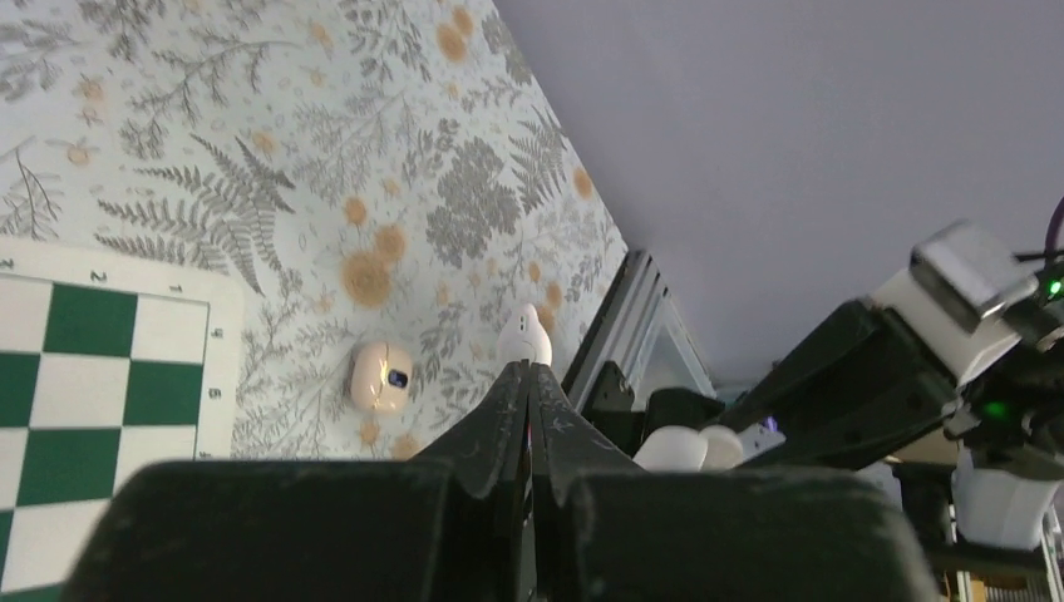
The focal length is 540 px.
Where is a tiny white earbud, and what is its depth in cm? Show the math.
Location: (526, 336)
Opposite edges: (498, 335), (547, 334)
Span in the image = sqrt((547 - 498)**2 + (335 - 334)**2) = 49 px
Physical span ~ 1.4 cm
Depth = focal length * physical span / span in the image = 540 * 1.4 / 49 = 15.4 cm
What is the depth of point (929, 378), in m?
0.26
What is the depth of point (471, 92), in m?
0.56
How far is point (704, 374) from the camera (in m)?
0.91
